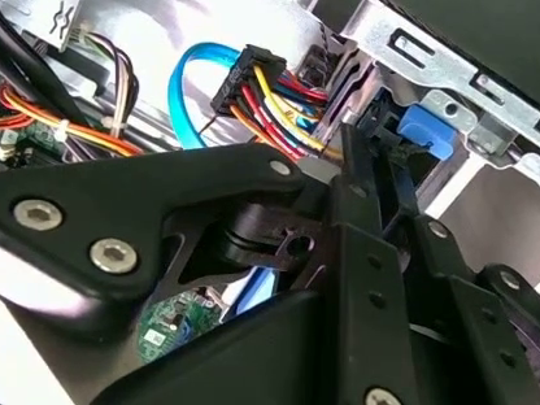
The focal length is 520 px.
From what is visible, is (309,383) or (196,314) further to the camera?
(196,314)

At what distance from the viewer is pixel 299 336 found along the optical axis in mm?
79

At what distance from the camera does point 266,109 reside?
0.555ft

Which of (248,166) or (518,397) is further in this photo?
(248,166)

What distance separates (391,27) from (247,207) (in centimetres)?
5.8

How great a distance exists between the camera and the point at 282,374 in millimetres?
72

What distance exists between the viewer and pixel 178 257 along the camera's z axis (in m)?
0.10

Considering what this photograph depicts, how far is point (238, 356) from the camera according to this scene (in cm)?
7.2

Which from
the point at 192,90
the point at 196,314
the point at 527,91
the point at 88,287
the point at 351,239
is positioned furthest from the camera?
the point at 196,314

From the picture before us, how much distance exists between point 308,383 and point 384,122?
99 millimetres

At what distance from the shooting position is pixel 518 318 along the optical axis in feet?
0.35

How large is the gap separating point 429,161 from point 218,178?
0.265 ft

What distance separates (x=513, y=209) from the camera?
0.22 metres

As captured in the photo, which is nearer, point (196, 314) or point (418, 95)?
point (418, 95)

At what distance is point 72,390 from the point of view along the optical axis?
0.07 m

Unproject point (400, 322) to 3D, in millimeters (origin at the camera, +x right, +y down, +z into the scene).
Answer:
(21, 19, 80)

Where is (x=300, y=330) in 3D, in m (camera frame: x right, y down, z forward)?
(0.005, 0.020, 0.080)

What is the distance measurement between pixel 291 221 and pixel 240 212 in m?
0.01

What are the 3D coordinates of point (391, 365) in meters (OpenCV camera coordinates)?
(0.017, 0.023, 0.071)

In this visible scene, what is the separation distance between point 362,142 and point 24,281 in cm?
10.4

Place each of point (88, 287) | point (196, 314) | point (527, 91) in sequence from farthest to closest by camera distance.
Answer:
1. point (196, 314)
2. point (527, 91)
3. point (88, 287)

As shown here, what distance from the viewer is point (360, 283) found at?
3.34 inches

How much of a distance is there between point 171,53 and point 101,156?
3.38 inches
